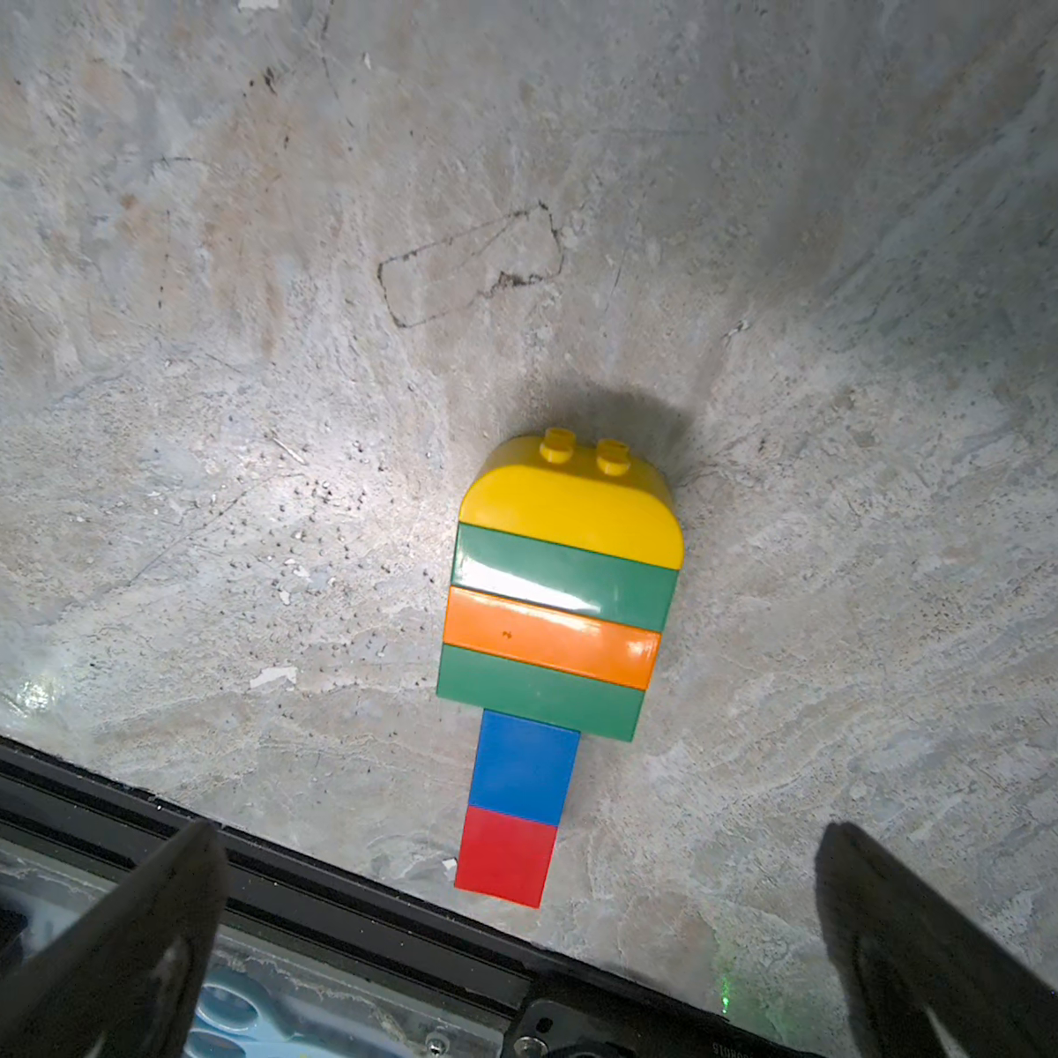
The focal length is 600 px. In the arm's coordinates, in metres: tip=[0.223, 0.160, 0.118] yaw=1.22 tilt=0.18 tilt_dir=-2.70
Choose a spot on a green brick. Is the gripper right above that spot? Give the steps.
Green brick: pixel (564, 578)
Where the gripper would land: (553, 606)
Error right in the image ≈ 0.002 m
Error up in the image ≈ 0.008 m
Image right, in the arm's axes = (cos(yaw), sin(yaw)) = (cos(1.22), sin(1.22)) = (0.344, 0.939)
Image up, in the arm's axes = (-sin(yaw), cos(yaw)) = (-0.939, 0.344)
Move = error right × image right + error up × image up = 0.002 × (0.344, 0.939) + 0.008 × (-0.939, 0.344) = (-0.007, 0.005) m
Goal = tip + move = (0.223, 0.160) + (-0.007, 0.005) = (0.216, 0.165) m
Distance to move = √((-0.007)² + 0.005²) = 0.009 m
Lined up (within 0.02 m)? 0.009 < 0.02, so yes
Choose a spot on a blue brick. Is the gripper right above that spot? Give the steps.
Blue brick: pixel (524, 762)
Where the gripper would land: (553, 606)
Error right in the image ≈ -0.009 m
Error up in the image ≈ -0.055 m
Image right, in the arm's axes = (cos(yaw), sin(yaw)) = (cos(1.22), sin(1.22)) = (0.344, 0.939)
Image up, in the arm's axes = (-sin(yaw), cos(yaw)) = (-0.939, 0.344)
Move = error right × image right + error up × image up = -0.009 × (0.344, 0.939) + (-0.055) × (-0.939, 0.344) = (0.049, -0.027) m
Goal = tip + move = (0.223, 0.160) + (0.049, -0.027) = (0.272, 0.133) m
Distance to move = √(0.049² + (-0.027)²) = 0.056 m
Lined up (within 0.02 m)? 0.056 ≥ 0.02, so no
